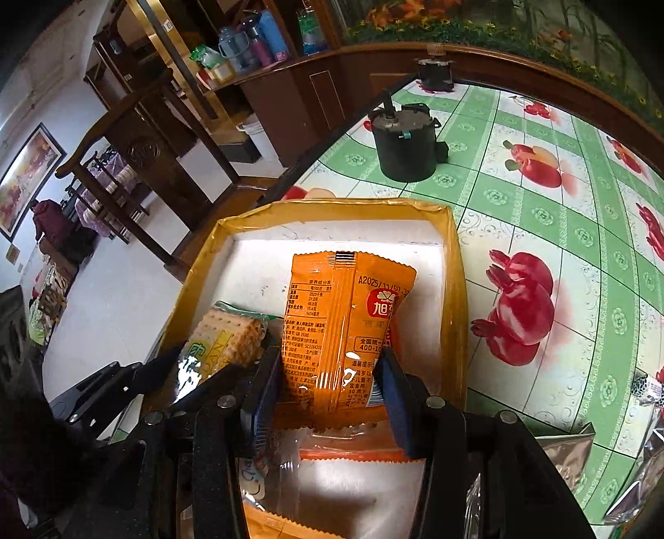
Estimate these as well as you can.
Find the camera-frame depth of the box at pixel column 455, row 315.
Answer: 11.7 centimetres
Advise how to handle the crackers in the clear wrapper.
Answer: Grip gently to avoid crushing them.
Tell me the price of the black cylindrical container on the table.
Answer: Can't tell from the photo.
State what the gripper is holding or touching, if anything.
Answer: The gripper is holding an orange packet between its fingers.
